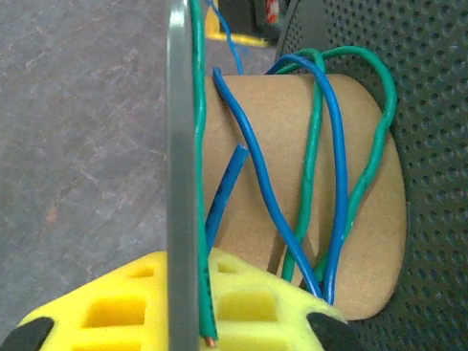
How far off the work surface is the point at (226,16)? ~20.5 cm
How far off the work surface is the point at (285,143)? ~35.8 cm
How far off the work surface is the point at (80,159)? ~0.0 cm
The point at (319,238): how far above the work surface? ~35.1 cm
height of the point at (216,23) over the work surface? ~19.5 cm
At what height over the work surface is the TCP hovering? ~34.1 cm
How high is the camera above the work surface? ~43.7 cm
